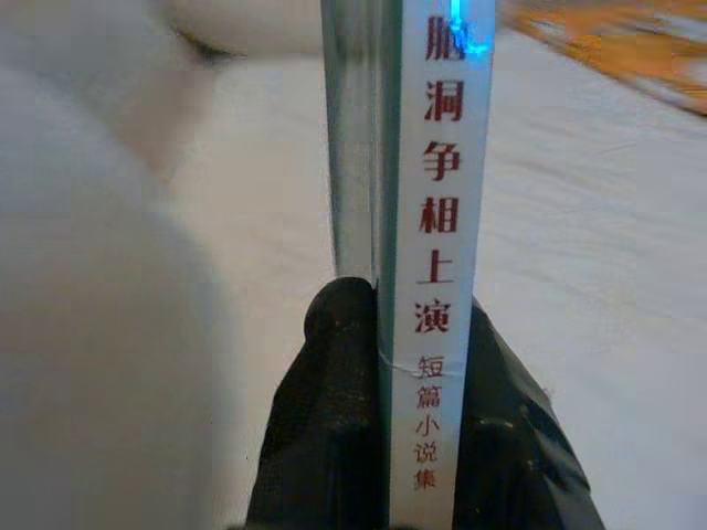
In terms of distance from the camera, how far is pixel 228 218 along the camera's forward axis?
0.502m

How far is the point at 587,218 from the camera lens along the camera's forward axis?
1.618 feet

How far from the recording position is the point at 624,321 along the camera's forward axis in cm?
37.5

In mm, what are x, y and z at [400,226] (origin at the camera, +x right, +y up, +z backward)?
(5, 5, -59)

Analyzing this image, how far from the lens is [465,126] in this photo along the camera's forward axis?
0.058m

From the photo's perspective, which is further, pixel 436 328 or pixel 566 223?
pixel 566 223

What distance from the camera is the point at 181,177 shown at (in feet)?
1.893

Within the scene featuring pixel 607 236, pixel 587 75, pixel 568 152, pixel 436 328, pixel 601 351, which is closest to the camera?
pixel 436 328

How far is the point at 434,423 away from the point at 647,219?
53.4cm

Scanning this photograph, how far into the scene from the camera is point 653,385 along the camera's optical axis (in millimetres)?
326

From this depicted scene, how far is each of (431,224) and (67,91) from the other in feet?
1.607

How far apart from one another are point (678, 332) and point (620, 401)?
0.100 m

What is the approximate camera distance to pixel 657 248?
45.2 centimetres

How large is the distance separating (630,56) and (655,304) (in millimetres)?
697

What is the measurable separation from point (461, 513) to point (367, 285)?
4.0 cm

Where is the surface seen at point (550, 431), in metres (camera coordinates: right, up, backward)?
(0.026, -0.022, -0.060)

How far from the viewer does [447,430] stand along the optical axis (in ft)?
0.198

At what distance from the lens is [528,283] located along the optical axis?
0.413 m

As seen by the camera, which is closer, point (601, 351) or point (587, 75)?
point (601, 351)

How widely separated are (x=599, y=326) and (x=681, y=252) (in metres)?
0.158

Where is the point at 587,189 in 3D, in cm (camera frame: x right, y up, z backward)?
(27.2, 9.3, -53.9)

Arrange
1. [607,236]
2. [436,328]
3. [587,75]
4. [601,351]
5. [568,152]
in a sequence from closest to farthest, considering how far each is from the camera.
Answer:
[436,328], [601,351], [607,236], [568,152], [587,75]

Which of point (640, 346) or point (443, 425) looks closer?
point (443, 425)
